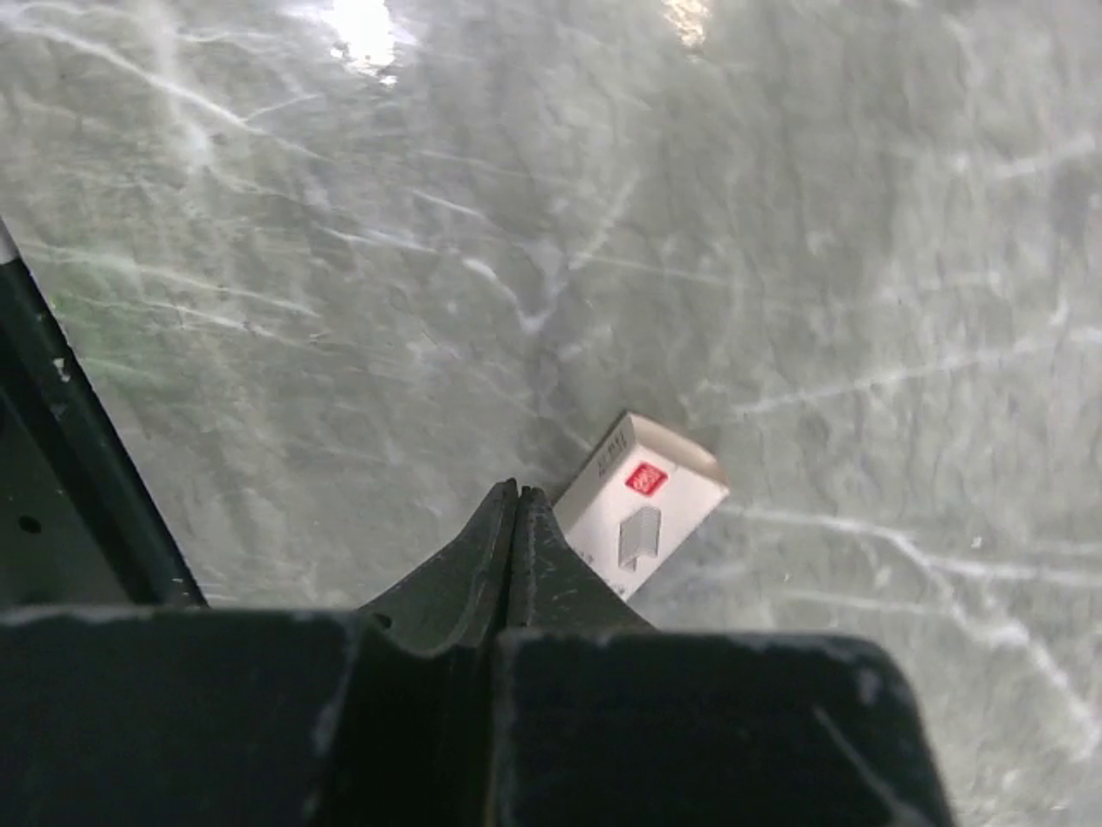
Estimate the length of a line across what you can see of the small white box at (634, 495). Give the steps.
Physical span ≈ 3.4 cm
Edges: (591, 453), (683, 542)
Span in pixels = √((683 − 591)² + (542 − 453)²) = 128 px
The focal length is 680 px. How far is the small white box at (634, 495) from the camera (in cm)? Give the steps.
Distance = focal length × physical span / span in pixels = 680 × 3.4 / 128 = 18.1 cm
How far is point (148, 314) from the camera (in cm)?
16.5
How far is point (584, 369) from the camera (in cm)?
17.3
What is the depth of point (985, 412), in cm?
18.0
